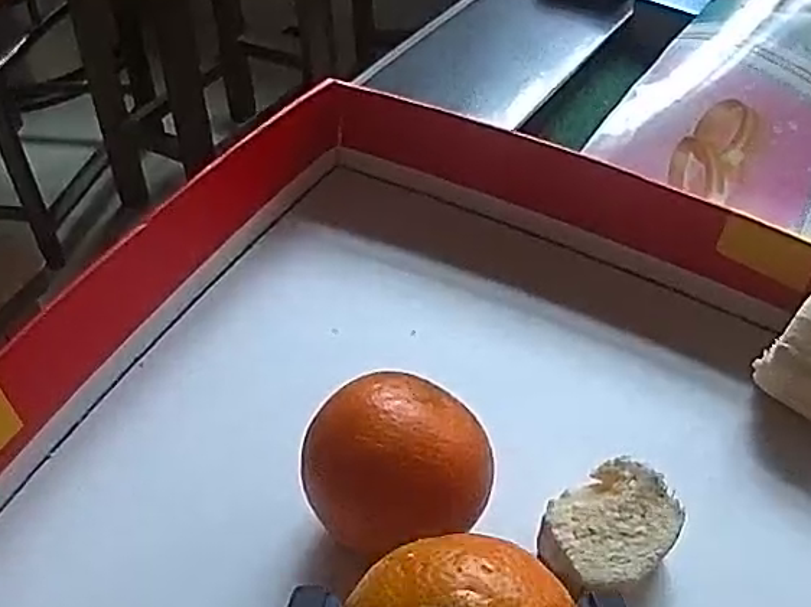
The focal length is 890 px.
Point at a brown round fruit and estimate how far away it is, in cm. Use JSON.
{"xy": [396, 457], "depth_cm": 14.8}
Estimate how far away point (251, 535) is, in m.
0.172
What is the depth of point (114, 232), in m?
1.365
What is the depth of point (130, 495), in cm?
17.8
